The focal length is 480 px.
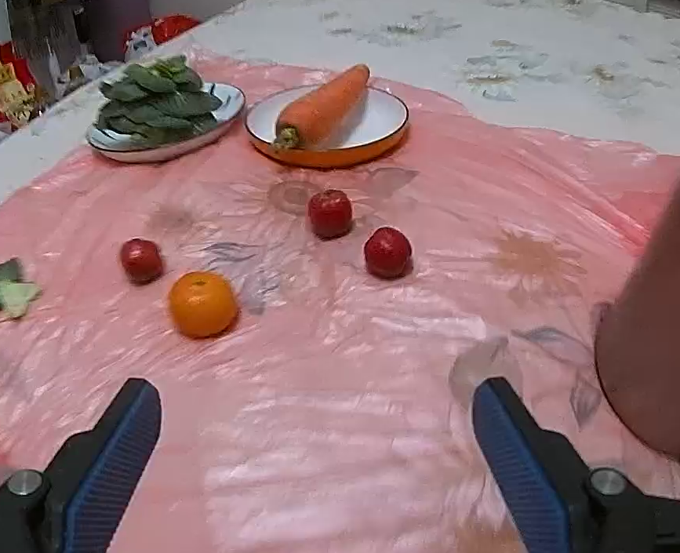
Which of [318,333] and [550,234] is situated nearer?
[318,333]

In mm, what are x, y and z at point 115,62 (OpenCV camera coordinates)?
(-904, -863, 1668)

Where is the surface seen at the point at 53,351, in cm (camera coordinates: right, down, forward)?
(-19.5, 5.3, 28.7)

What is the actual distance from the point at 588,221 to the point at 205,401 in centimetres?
32.3

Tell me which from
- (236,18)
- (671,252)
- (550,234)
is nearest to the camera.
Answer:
(671,252)

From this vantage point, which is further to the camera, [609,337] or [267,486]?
[609,337]

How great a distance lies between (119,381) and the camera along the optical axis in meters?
0.27

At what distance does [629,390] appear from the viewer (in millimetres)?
249

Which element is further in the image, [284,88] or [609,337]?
[284,88]

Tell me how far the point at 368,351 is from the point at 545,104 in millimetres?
427

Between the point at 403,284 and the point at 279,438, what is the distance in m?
0.14

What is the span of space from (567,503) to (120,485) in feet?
0.28

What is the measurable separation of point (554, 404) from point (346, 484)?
5.07 inches

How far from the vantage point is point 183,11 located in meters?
1.96

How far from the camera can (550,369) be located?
273 millimetres

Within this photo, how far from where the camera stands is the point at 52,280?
0.33 meters

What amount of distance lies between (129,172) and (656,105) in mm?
698

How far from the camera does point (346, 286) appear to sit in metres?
0.33

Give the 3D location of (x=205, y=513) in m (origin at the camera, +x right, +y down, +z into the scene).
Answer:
(-0.064, 0.116, 0.210)

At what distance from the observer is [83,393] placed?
0.27m

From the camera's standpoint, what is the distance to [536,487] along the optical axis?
8.0 centimetres

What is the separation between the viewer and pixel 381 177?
42.7 cm

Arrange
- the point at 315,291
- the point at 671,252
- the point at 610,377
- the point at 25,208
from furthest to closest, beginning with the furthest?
the point at 25,208 → the point at 315,291 → the point at 610,377 → the point at 671,252
